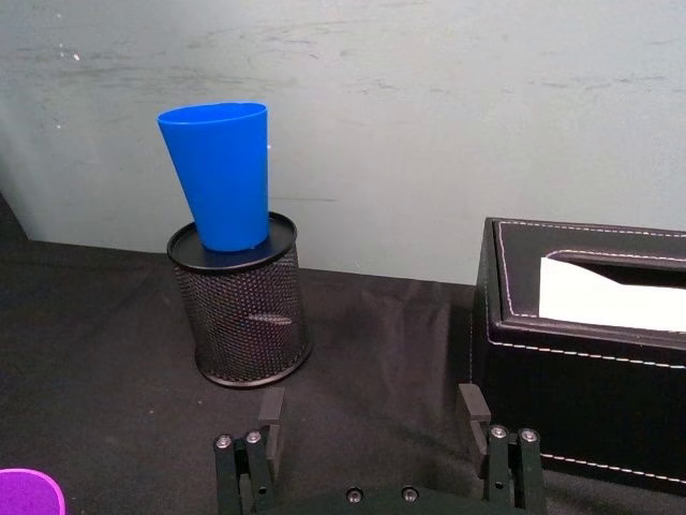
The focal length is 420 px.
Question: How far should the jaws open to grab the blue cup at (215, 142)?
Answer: Measured across, the blue cup at (215, 142) comes to 5.0 centimeters.

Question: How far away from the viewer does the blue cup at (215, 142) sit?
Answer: The camera is separated from the blue cup at (215, 142) by 22.4 centimeters.

